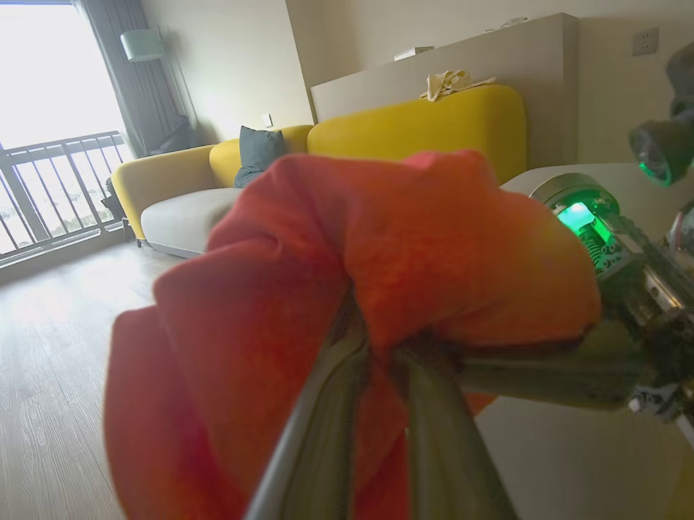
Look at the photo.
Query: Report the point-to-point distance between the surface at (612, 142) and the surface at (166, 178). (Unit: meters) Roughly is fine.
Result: 2.6 m
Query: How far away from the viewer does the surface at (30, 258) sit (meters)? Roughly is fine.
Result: 2.8 m
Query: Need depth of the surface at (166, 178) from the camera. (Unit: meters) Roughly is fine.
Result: 2.5 m
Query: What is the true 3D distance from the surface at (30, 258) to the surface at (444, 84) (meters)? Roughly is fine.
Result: 3.1 m
